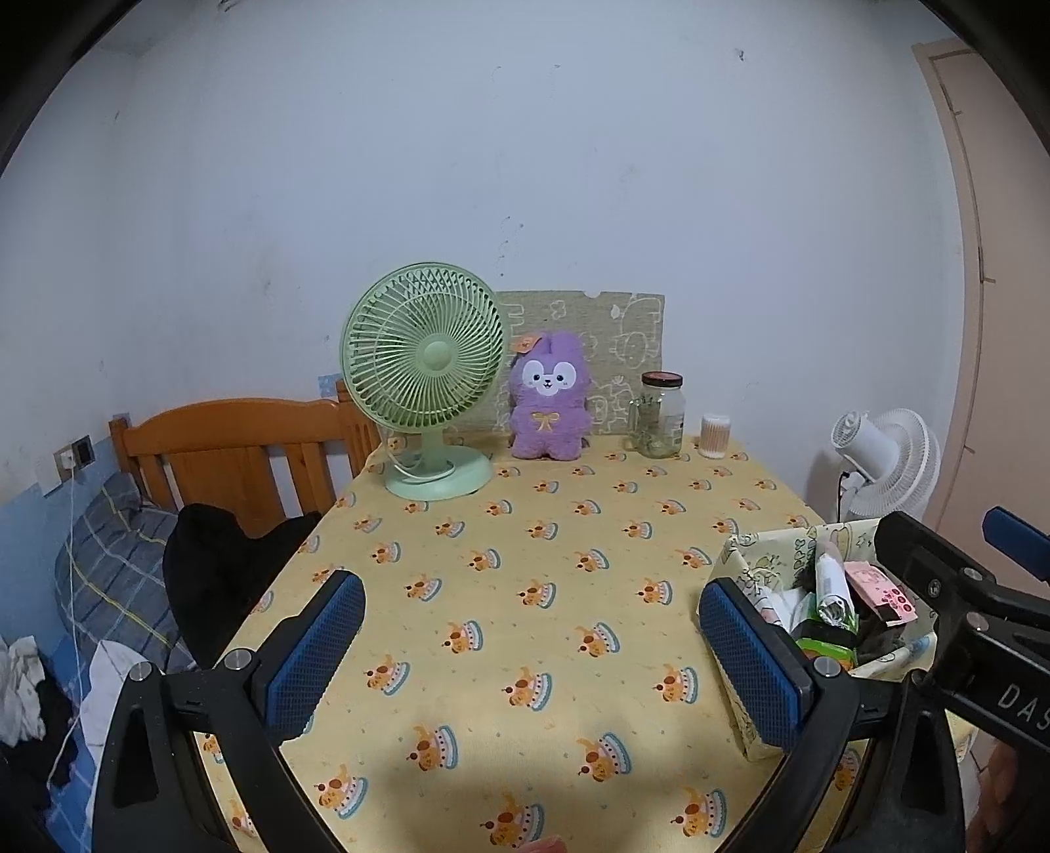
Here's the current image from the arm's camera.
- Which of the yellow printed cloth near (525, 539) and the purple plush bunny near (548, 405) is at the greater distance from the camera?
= purple plush bunny
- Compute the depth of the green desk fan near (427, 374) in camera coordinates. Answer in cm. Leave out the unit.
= 46.4
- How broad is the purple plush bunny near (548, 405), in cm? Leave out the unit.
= 13.0
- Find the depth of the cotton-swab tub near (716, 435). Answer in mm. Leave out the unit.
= 669
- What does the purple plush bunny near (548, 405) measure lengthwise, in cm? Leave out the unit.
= 22.6
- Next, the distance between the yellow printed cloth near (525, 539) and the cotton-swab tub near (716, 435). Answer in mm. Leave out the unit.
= 411
